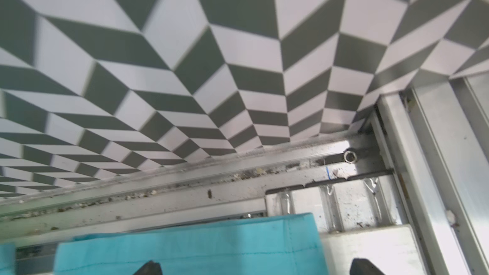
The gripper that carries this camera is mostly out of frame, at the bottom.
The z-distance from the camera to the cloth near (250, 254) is 5.0in.
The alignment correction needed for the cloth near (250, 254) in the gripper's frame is 0.1in right and 0.9in down.
